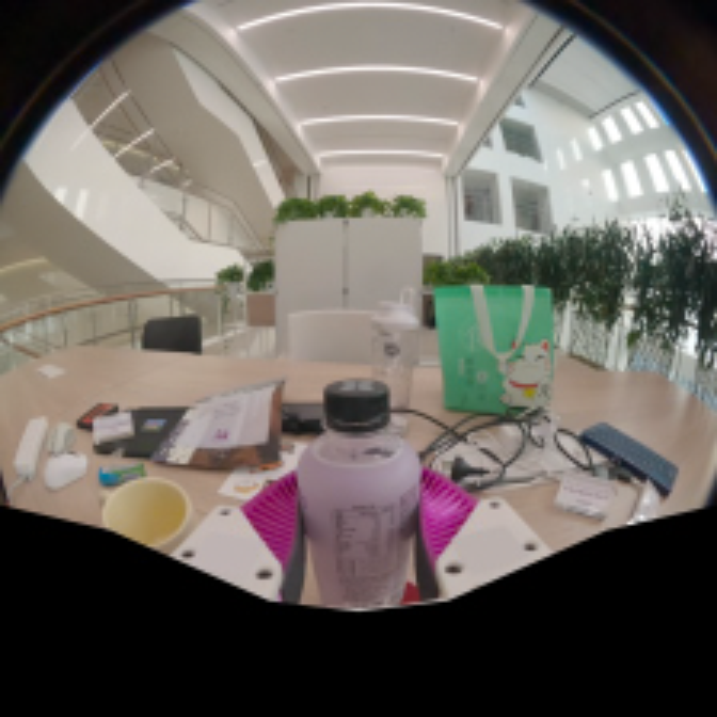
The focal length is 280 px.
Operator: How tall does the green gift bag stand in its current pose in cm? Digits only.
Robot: 24.7
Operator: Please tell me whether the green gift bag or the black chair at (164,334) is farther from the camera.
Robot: black chair
